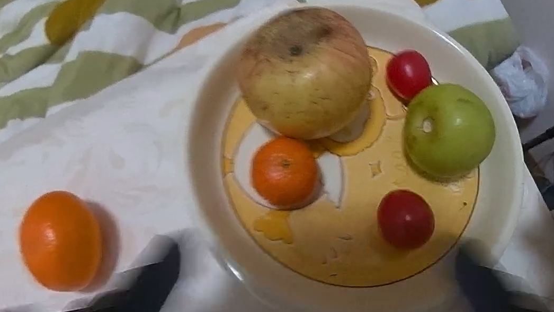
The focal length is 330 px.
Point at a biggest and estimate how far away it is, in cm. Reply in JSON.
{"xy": [59, 239], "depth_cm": 12.4}
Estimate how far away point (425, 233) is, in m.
0.152
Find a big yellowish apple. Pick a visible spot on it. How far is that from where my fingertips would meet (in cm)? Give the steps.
Where the fingertips would meet: pixel (318, 231), depth: about 13.1 cm
Big yellowish apple: pixel (302, 72), depth: about 14.6 cm
Ahead = object depth - fingertip depth = 14.6 - 13.1 = 1.5 cm
Right of the fingertips: about -0.7 cm
Down from the fingertips: about -6.8 cm
Distance = sqrt(ahead^2 + right^2 + down^2) = sqrt(1.5^2 + (-0.7)^2 + (-6.8)^2) = 7.0 cm
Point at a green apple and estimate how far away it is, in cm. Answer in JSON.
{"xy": [448, 128], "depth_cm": 16.0}
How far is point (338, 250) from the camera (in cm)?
17.1
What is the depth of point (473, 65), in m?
0.200
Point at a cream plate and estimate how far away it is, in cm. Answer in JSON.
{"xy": [502, 117], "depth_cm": 18.7}
